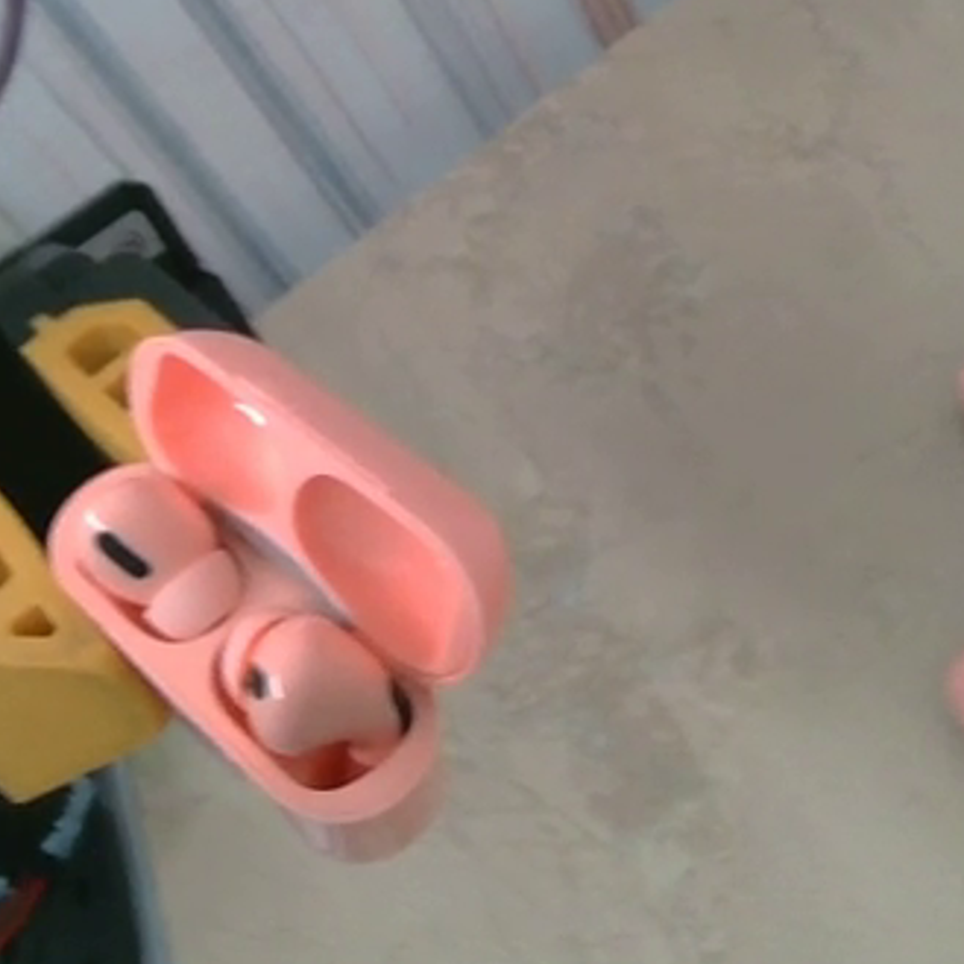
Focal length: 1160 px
Input: Could the fingertips reach the tiny salmon-pink plastic earbud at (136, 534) only by traveling more than 10 cm in a straight line? Return a boolean.
Output: false
Input: In the picture, is the tiny salmon-pink plastic earbud further left or further right than the pink charging case at (344, 528)?
Output: left
Input: Does a 6.7 cm forward stroke of the gripper leave the fingertips short of the pink charging case at (344, 528)? Return a boolean.
Output: false
